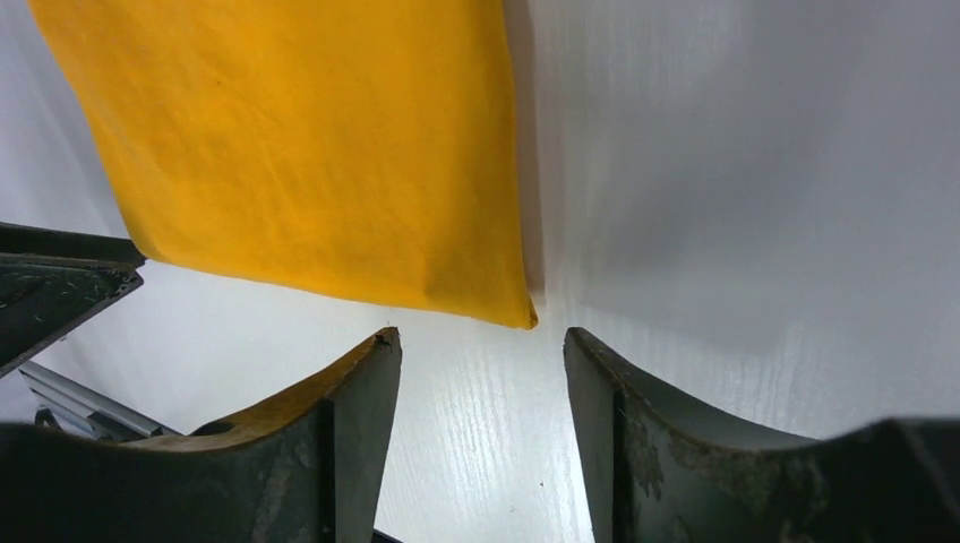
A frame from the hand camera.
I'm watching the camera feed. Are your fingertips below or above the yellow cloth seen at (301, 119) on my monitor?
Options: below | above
below
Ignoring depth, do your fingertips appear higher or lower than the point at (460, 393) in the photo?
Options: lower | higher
higher
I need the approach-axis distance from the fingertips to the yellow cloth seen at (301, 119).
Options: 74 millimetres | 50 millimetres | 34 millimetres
74 millimetres
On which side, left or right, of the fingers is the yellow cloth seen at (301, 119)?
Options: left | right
left
